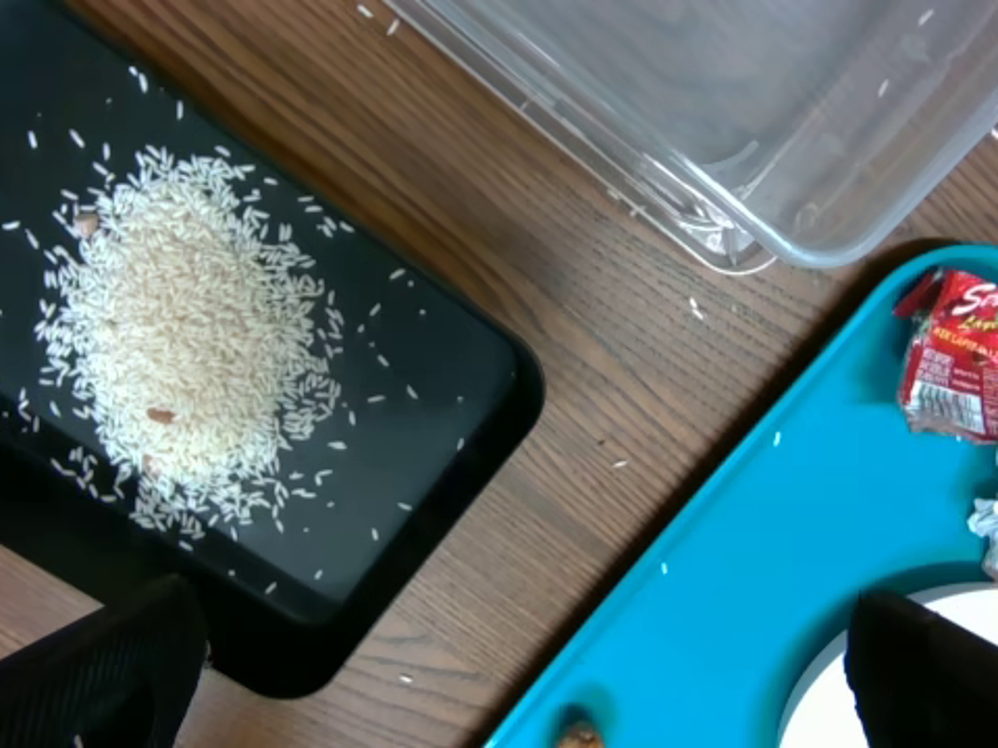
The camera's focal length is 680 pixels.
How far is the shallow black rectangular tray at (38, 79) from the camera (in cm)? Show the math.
True size: about 19.0 cm
Edges: (14, 550), (286, 177)
Size in the image = sqrt((286 - 14)^2 + (550 - 177)^2) = 462 px
Distance = focal length * true size / size in the image = 680 * 19.0 / 462 = 28.0 cm
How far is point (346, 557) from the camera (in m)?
0.307
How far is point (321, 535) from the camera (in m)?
0.303
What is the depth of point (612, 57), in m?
0.261
